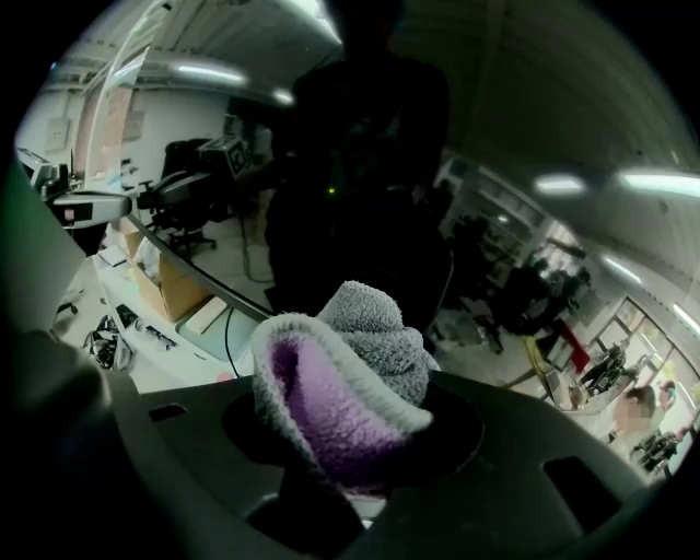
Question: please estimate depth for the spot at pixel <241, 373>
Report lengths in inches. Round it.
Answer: roughly 16 in

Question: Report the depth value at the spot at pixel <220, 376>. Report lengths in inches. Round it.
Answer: roughly 14 in

